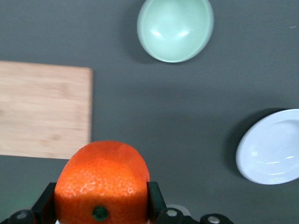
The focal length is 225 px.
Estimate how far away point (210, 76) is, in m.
0.51
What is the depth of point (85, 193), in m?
0.13
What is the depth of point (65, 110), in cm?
52.5
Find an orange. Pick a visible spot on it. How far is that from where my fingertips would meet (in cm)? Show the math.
Where the fingertips would meet: at (103, 201), depth ≈ 16.4 cm
Orange: at (101, 193), depth ≈ 12.9 cm
Forward = object depth − fingertip depth = 12.9 − 16.4 = -3.5 cm
Right of the fingertips ≈ 0.1 cm
Down from the fingertips ≈ -1.8 cm
Straight-line distance = √(forward² + right² + down²) = √((-3.5)² + 0.1² + (-1.8)²) = 3.9 cm
